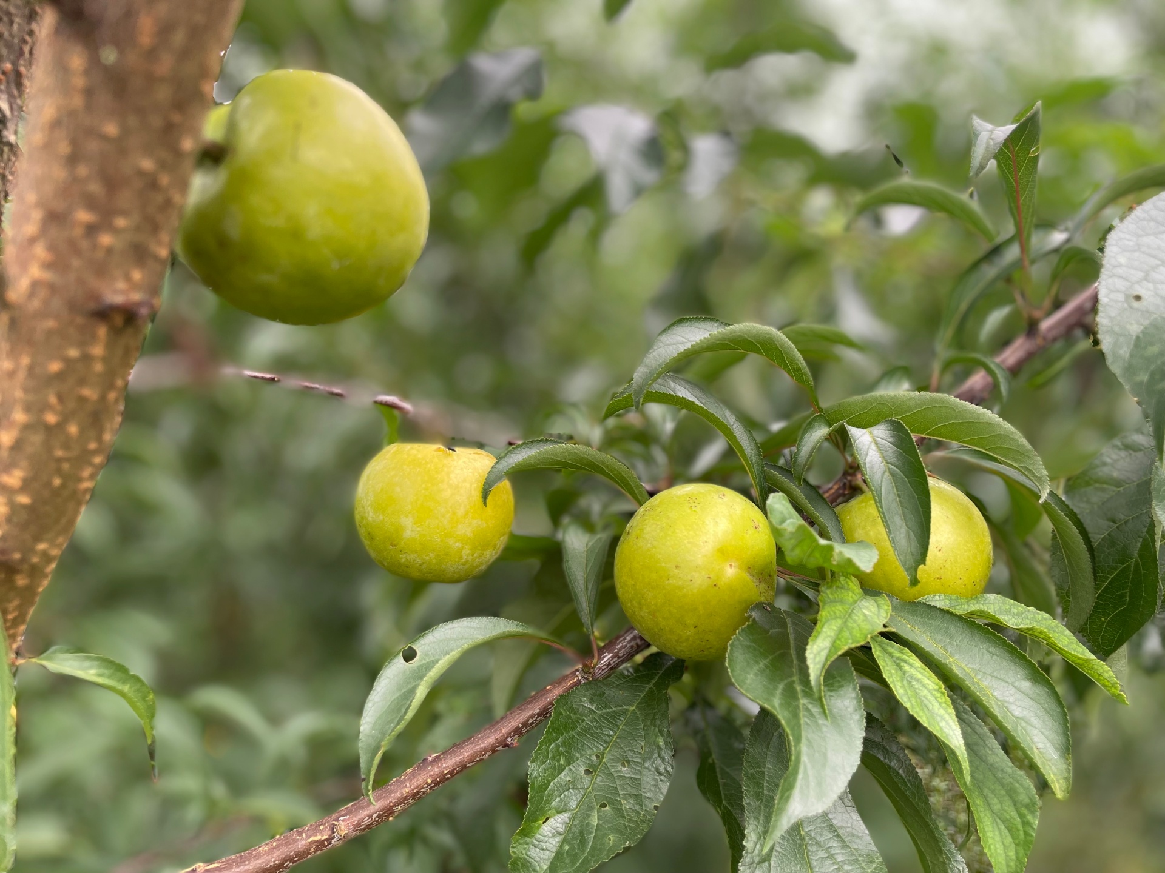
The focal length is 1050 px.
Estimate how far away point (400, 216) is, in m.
0.229
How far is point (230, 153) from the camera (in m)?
0.217
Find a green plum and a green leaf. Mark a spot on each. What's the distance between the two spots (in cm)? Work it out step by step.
Green plum: pixel (303, 200), depth ≈ 21.6 cm
Green leaf: pixel (800, 713), depth ≈ 21.9 cm
Offset across the image ≈ 14.8 cm
Depth offset = 21.9 - 21.6 = 0.3 cm
Total distance = √(offset across the image² + depth offset²) = √(14.8² + 0.3²) = 14.8 cm
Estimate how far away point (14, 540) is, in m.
0.220
